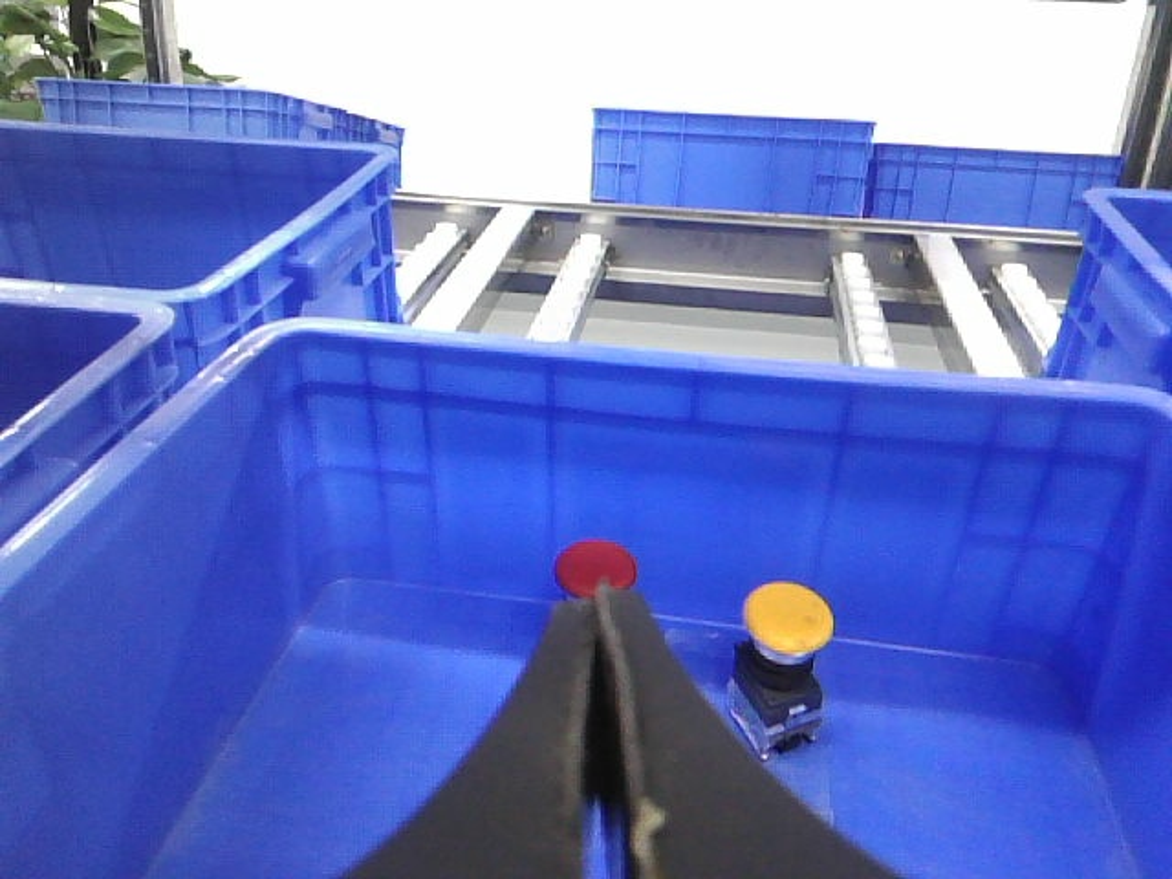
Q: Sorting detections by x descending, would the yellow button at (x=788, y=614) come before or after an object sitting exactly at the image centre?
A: before
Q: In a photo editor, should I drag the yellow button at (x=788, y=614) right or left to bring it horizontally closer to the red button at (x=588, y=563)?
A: left
